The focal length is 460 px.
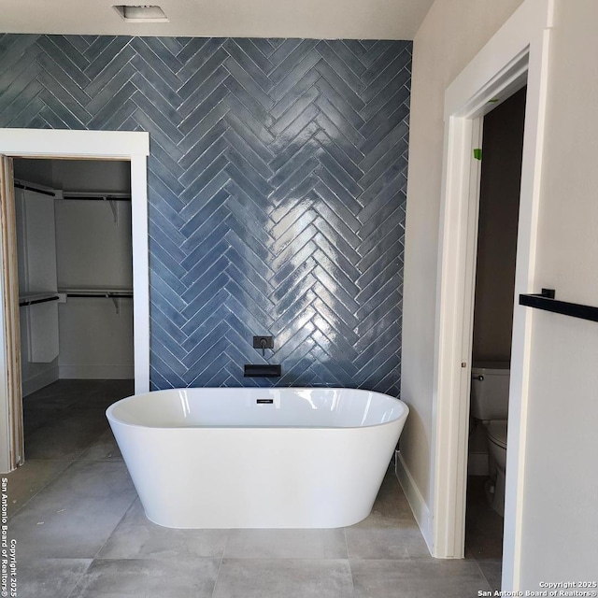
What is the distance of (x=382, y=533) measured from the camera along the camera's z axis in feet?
7.73

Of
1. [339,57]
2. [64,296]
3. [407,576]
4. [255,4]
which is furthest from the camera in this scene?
[64,296]

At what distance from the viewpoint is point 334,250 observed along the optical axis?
2.98 meters

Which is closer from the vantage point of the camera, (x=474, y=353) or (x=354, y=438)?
(x=354, y=438)

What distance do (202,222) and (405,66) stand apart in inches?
63.9

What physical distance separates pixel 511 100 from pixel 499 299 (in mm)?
1246

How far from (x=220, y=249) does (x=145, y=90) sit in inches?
43.0

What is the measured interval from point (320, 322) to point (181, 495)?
1323mm

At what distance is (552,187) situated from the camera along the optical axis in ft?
3.94

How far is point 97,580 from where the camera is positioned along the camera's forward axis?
78.0 inches

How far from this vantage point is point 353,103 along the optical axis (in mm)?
2893

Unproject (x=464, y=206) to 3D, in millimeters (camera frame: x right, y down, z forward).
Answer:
(748, -419, 2061)

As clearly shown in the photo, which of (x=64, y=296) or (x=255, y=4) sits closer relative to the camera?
(x=255, y=4)

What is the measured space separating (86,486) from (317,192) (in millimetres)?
2319

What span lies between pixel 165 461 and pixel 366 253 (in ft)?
5.63

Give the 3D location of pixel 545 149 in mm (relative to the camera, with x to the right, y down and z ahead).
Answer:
(666, -403, 1236)

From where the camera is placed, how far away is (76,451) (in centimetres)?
328

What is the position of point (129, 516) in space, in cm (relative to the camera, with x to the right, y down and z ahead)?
(-92, 118, 248)

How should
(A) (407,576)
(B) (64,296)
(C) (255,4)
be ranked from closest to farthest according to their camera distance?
(A) (407,576), (C) (255,4), (B) (64,296)

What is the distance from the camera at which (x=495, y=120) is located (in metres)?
2.83

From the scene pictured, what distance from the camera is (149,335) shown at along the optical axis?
299cm

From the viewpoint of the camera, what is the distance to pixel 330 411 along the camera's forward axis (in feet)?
9.57
